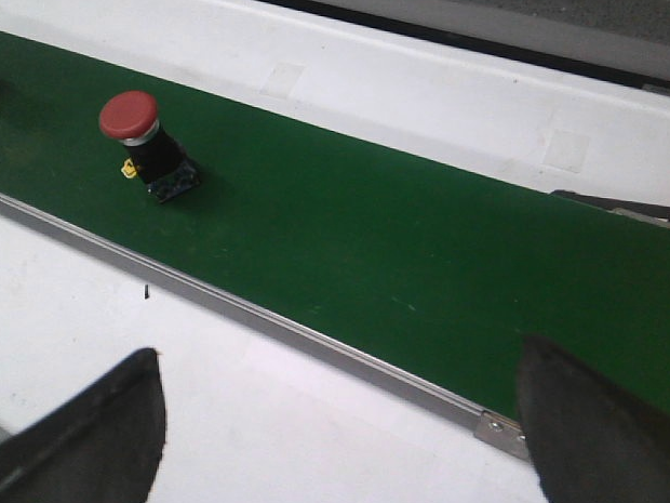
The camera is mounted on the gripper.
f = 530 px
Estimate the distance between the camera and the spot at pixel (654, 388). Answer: 0.287 m.
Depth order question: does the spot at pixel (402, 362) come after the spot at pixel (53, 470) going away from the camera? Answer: Yes.
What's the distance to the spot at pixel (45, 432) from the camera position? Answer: 0.081 m.
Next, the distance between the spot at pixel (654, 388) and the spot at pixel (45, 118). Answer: 0.480 m.
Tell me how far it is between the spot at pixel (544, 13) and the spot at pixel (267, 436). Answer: 0.399 m.
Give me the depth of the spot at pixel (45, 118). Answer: 0.449 m.
